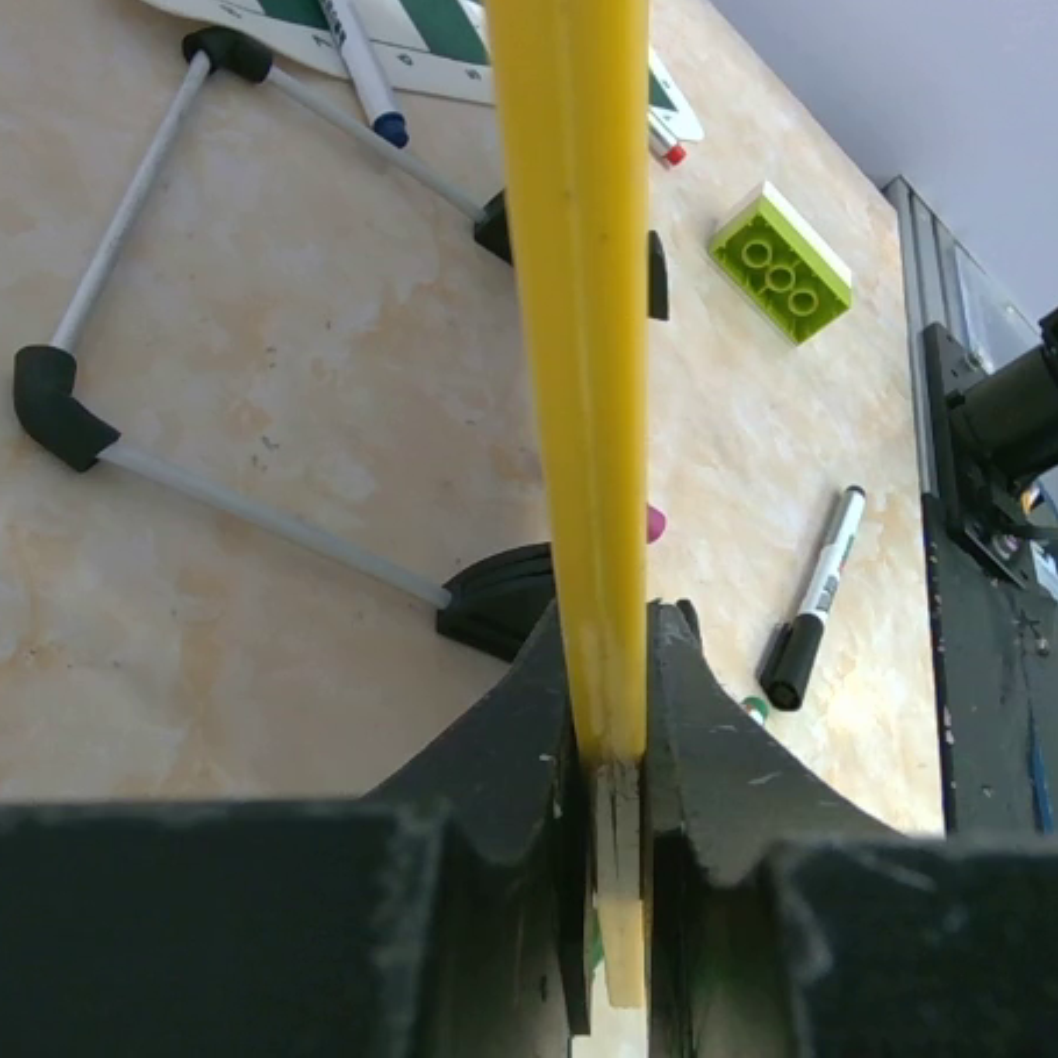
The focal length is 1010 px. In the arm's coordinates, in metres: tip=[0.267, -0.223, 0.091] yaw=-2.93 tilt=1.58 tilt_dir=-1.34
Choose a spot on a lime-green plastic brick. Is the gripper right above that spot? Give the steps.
Lime-green plastic brick: pixel (780, 261)
Going straight down, the gripper lands at: (344, 811)
Gap right in the picture: about 0.154 m
Gap up in the picture: about 0.308 m
Picture right, in the arm's axes = (cos(yaw), sin(yaw)) = (cos(-2.93), sin(-2.93)) = (-0.978, -0.210)
Picture up, in the arm's axes = (-sin(yaw), cos(yaw)) = (0.210, -0.978)
Move = gap right * picture right + gap up * picture up = 0.154 * (-0.978, -0.210) + 0.308 * (0.210, -0.978) = (-0.086, -0.334) m
Goal = tip + move = (0.267, -0.223) + (-0.086, -0.334) = (0.181, -0.557) m
Distance to move = sqrt((-0.086)^2 + (-0.334)^2) = 0.345 m
Lined up (within 0.02 m)? 0.345 >= 0.02, so no
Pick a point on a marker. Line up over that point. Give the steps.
Marker: pixel (368, 98)
Going straight down, the gripper lands at: (344, 811)
Gap right in the picture: about -0.043 m (measured parallel to the ground, though from here the point appears right of the landing spot)
Gap up in the picture: about 0.218 m
Picture right, in the arm's axes = (cos(yaw), sin(yaw)) = (cos(-2.93), sin(-2.93)) = (-0.978, -0.210)
Picture up, in the arm's axes = (-sin(yaw), cos(yaw)) = (0.210, -0.978)
Move = gap right * picture right + gap up * picture up = -0.043 * (-0.978, -0.210) + 0.218 * (0.210, -0.978) = (0.088, -0.204) m
Goal = tip + move = (0.267, -0.223) + (0.088, -0.204) = (0.355, -0.427) m
Distance to move = sqrt(0.088^2 + (-0.204)^2) = 0.222 m
Lined up before moving (within 0.02 m)? 0.222 >= 0.02, so no
